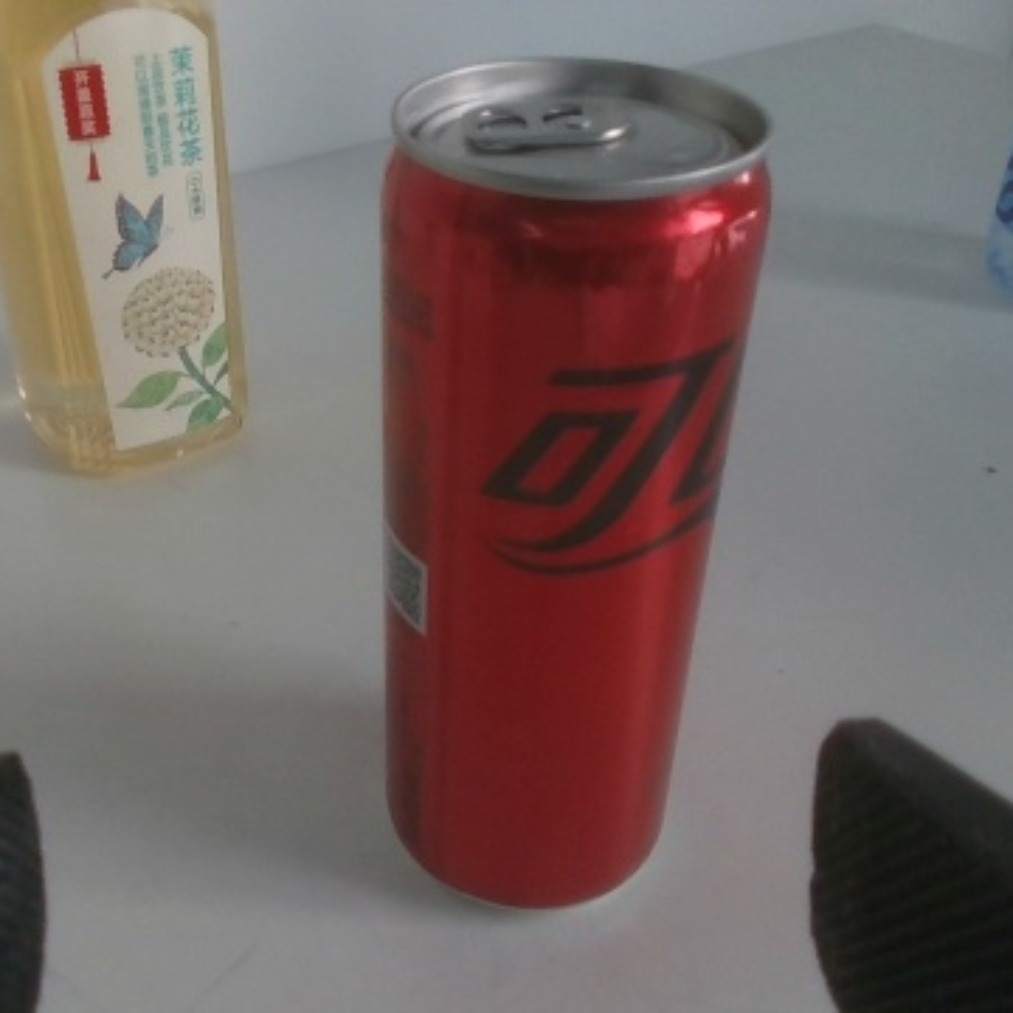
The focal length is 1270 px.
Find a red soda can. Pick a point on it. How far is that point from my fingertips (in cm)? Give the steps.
Where the fingertips would meet: at (433, 839), depth ~ 11.9 cm
Red soda can: at (575, 173), depth ~ 16.7 cm
Forward = object depth - fingertip depth = 16.7 - 11.9 = 4.8 cm
Right of the fingertips ~ 2.0 cm
Down from the fingertips ~ -7.5 cm
Distance = sqrt(forward**2 + right**2 + down**2) = sqrt(4.8**2 + 2.0**2 + (-7.5)**2) = 9.1 cm
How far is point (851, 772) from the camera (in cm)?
10.7
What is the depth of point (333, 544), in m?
0.357
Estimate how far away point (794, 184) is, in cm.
59.9
